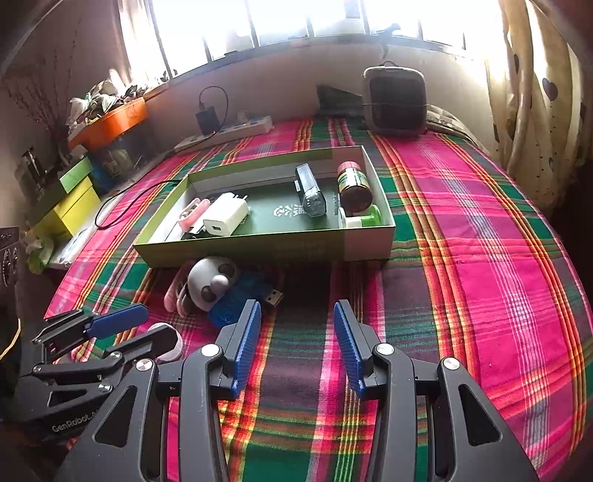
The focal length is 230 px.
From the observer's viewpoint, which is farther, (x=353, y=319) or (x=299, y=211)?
(x=299, y=211)

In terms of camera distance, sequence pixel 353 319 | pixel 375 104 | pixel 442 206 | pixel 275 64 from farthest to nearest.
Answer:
pixel 275 64, pixel 375 104, pixel 442 206, pixel 353 319

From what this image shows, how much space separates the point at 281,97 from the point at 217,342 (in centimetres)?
58.6

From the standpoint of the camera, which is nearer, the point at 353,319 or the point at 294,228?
the point at 353,319

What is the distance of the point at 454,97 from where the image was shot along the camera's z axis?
382 mm

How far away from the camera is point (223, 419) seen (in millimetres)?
108

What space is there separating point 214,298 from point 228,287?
1.4 cm

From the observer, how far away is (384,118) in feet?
1.077

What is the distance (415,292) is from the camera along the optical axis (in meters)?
0.147

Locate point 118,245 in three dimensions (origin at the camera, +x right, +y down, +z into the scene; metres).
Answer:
(-0.265, -0.005, 0.268)

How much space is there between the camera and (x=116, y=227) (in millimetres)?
311

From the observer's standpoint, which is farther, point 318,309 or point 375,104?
point 375,104

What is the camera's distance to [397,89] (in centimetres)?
28.5

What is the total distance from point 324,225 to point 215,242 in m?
0.099

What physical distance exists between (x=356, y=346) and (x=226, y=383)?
0.164 ft

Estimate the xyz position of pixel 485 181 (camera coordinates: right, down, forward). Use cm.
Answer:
(26.4, -9.4, 22.4)

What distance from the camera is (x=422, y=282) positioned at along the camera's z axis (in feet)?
0.495

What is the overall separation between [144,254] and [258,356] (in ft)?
0.513

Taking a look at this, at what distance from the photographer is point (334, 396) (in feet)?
0.364

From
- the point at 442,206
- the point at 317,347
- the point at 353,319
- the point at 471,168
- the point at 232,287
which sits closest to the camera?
the point at 353,319

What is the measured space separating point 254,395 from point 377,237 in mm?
135

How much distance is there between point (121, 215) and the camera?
32.6cm

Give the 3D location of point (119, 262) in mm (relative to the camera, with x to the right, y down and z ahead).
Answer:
(-235, 18, 239)
